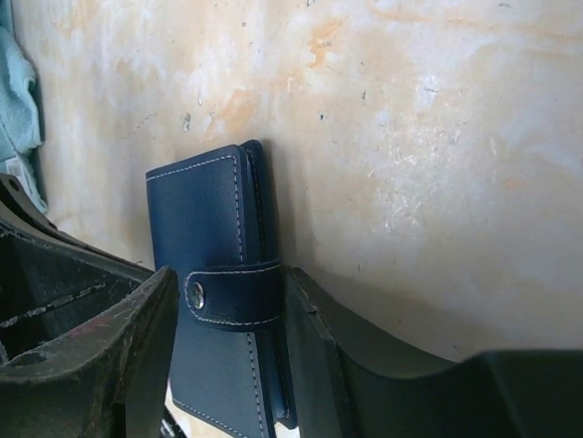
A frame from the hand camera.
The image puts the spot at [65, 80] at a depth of 32.2cm.
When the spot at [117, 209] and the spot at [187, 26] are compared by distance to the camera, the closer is the spot at [187, 26].
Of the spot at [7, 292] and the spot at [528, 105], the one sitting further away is the spot at [7, 292].
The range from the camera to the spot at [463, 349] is 11.2cm.
